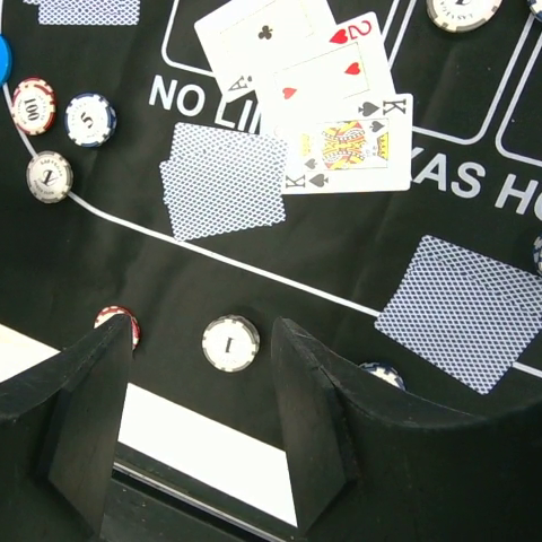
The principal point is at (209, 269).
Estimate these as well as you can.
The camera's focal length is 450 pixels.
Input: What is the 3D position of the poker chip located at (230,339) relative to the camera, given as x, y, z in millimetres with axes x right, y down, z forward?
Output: (15, 51, 323)
